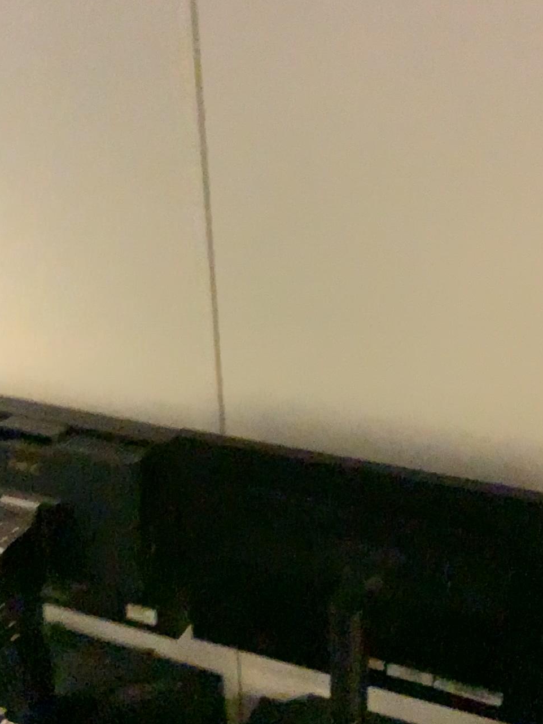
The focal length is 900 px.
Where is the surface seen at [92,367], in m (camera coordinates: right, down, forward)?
(-0.27, 0.01, 1.38)

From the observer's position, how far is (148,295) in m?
1.28

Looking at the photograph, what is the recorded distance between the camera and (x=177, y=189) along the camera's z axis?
1.18m

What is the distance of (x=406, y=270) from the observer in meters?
1.09

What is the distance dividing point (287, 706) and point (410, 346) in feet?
2.20

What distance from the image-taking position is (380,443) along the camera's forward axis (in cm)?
121

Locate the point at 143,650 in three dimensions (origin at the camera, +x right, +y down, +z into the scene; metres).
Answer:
(-0.22, 0.50, 1.54)

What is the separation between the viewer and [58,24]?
1162 mm

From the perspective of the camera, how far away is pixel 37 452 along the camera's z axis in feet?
4.39

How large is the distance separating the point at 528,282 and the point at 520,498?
0.90 ft

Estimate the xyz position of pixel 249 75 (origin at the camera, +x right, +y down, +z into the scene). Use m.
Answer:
(-0.03, -0.34, 1.08)

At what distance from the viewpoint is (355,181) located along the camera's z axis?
42.3 inches

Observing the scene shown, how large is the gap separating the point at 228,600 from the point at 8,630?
518mm

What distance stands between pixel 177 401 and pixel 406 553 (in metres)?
0.41

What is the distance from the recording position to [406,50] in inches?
39.0

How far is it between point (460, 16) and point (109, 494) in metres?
0.78

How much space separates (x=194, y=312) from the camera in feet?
4.09
